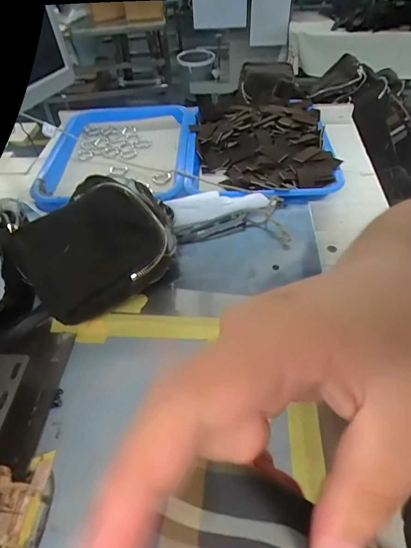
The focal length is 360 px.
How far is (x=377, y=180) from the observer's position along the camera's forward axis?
1.782 ft

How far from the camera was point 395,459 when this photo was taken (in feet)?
0.375

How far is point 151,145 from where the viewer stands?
631 millimetres

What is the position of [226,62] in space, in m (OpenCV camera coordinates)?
(0.133, -1.371, 2.320)

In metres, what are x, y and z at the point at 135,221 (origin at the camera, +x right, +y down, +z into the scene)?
(-0.074, -0.055, 0.377)

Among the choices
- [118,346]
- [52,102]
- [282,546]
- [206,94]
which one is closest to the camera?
[282,546]

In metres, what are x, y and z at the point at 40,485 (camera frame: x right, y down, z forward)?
(-0.125, 0.160, 0.271)

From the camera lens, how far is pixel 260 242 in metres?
0.438

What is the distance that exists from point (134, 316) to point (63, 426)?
0.117 m

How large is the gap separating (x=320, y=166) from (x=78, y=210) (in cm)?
33.4

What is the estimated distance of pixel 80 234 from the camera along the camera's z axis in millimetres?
366

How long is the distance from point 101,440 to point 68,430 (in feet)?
0.120

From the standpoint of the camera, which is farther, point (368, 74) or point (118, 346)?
point (368, 74)

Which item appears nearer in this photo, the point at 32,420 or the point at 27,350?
the point at 32,420

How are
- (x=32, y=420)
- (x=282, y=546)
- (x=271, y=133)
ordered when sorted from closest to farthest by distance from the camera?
(x=282, y=546)
(x=32, y=420)
(x=271, y=133)

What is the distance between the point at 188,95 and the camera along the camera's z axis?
233.8 centimetres

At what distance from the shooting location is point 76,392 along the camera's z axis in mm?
318

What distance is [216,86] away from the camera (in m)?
2.391

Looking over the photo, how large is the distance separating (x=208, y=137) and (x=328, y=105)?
23.3 cm

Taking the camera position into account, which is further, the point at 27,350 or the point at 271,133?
the point at 271,133

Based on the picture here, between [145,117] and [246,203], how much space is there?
1.100ft

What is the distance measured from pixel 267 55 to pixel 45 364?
2.201 m

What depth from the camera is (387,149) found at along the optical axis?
635mm
